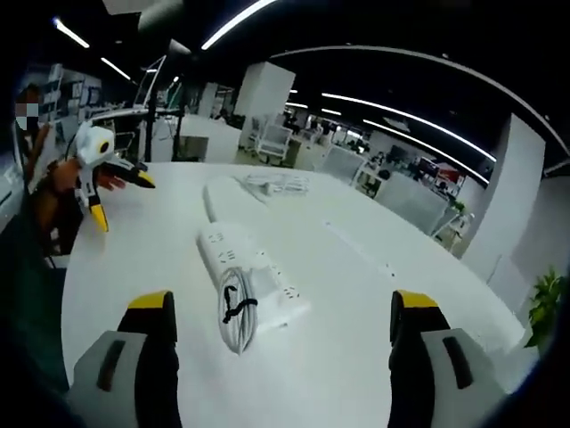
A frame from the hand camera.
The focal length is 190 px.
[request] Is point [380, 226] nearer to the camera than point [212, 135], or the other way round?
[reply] Point [380, 226].
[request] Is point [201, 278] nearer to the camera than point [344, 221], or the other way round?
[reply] Point [201, 278].
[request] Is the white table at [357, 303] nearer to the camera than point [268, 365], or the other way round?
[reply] Point [268, 365].
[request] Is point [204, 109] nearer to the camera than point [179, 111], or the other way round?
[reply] Point [179, 111].
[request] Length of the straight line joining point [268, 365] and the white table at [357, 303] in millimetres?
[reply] 184 millimeters.
